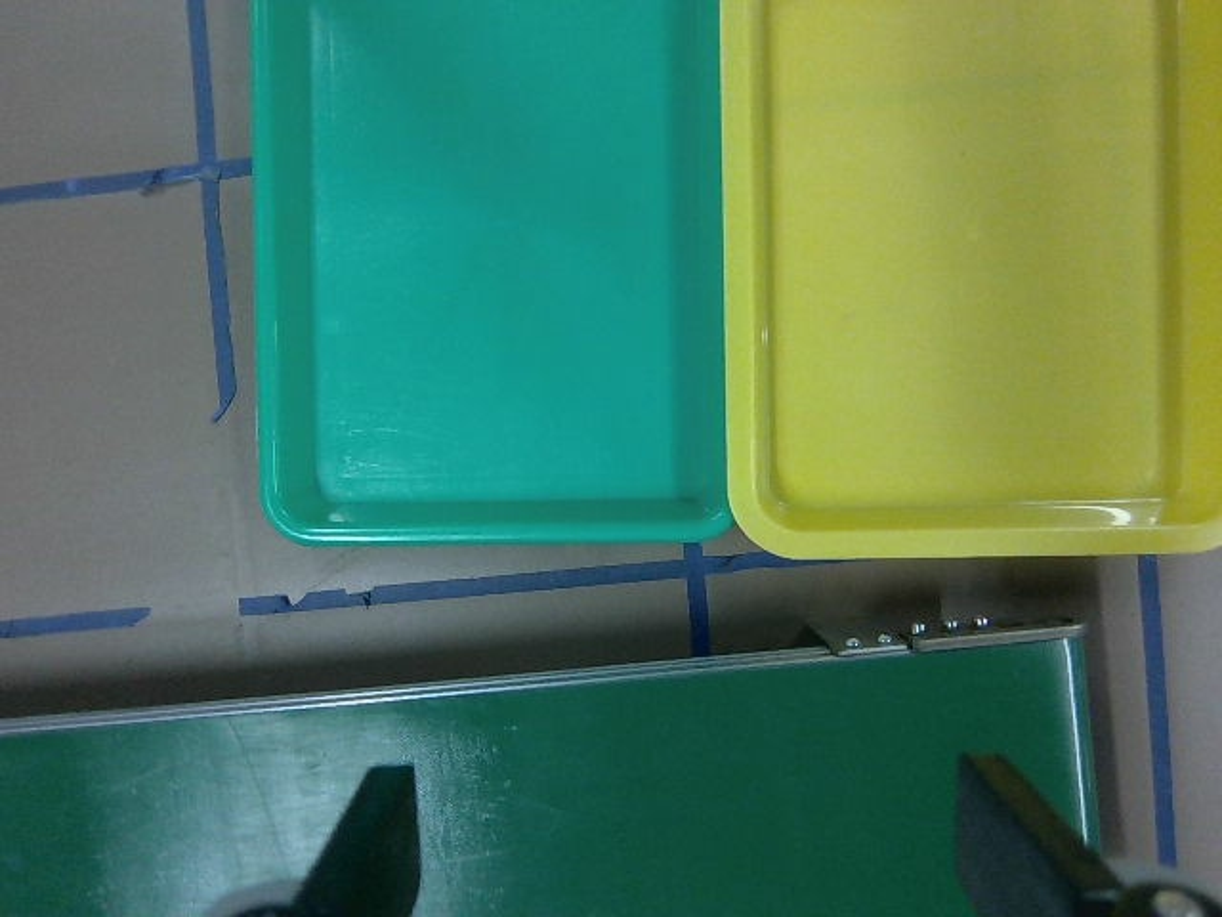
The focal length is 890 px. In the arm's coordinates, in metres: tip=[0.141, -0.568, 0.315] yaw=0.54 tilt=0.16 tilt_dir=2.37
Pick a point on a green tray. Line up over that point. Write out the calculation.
Green tray: pixel (489, 172)
Going straight down, the gripper lands at: (665, 591)
Offset right in the image ≈ -0.087 m
Offset up in the image ≈ 0.225 m
Image right, in the arm's axes = (cos(yaw), sin(yaw)) = (cos(0.54), sin(0.54)) = (0.858, 0.514)
Image up, in the arm's axes = (-sin(yaw), cos(yaw)) = (-0.514, 0.858)
Move = offset right × image right + offset up × image up = -0.087 × (0.858, 0.514) + 0.225 × (-0.514, 0.858) = (-0.190, 0.148) m
Target = tip + move = (0.141, -0.568) + (-0.190, 0.148) = (-0.049, -0.420) m
Distance to move = √((-0.190)² + 0.148²) = 0.241 m
Already lined up (within 0.02 m)? 0.241 ≥ 0.02, so no
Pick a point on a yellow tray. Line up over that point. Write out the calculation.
Yellow tray: pixel (974, 190)
Going straight down, the gripper lands at: (665, 591)
Offset right in the image ≈ 0.166 m
Offset up in the image ≈ 0.206 m
Image right, in the arm's axes = (cos(yaw), sin(yaw)) = (cos(0.54), sin(0.54)) = (0.858, 0.514)
Image up, in the arm's axes = (-sin(yaw), cos(yaw)) = (-0.514, 0.858)
Move = offset right × image right + offset up × image up = 0.166 × (0.858, 0.514) + 0.206 × (-0.514, 0.858) = (0.037, 0.262) m
Target = tip + move = (0.141, -0.568) + (0.037, 0.262) = (0.178, -0.306) m
Distance to move = √(0.037² + 0.262²) = 0.265 m
Already lined up (within 0.02 m)? 0.265 ≥ 0.02, so no
